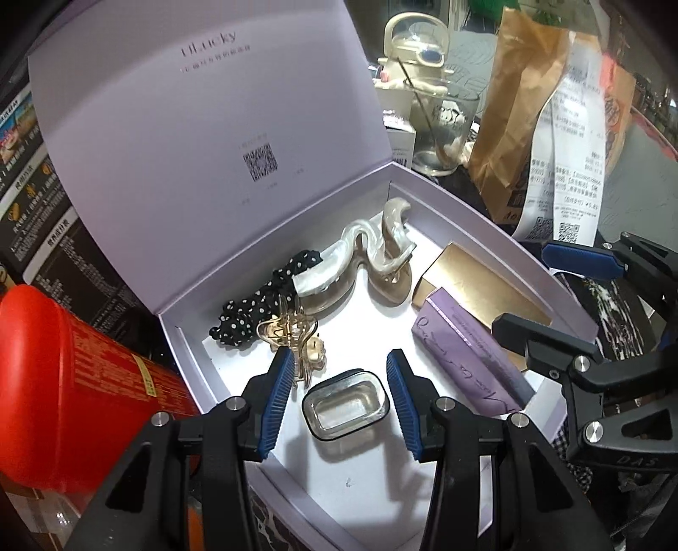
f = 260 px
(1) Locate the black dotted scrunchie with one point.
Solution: (254,305)
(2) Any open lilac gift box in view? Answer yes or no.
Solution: yes
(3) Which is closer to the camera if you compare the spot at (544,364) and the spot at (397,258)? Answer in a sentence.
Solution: It looks like the spot at (544,364) is nearer.
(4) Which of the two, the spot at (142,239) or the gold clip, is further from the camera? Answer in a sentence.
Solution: That's the gold clip.
